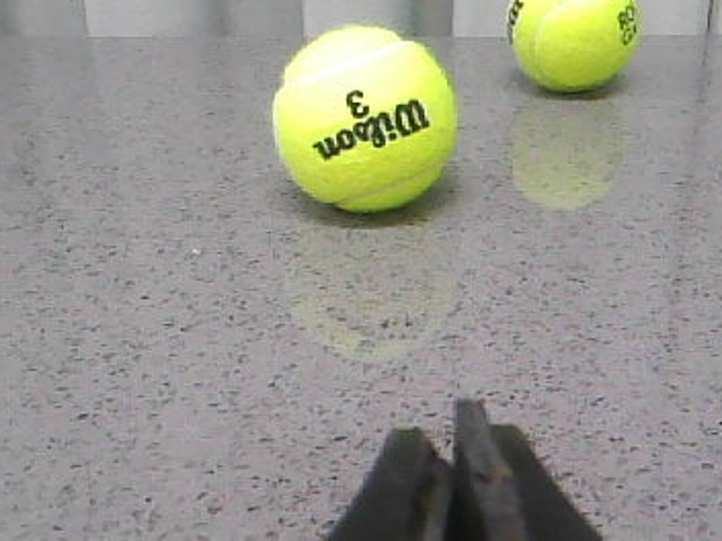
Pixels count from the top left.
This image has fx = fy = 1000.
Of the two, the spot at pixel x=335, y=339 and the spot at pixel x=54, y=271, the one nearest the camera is the spot at pixel x=335, y=339.
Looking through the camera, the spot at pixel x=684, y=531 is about 0.222 m away.
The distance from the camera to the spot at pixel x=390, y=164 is 0.363 m.
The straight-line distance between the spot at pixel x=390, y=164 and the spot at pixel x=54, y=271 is 0.122 m.
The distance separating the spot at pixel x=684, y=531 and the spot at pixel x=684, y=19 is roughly 0.488 m.
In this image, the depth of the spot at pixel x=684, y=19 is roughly 0.635 m.
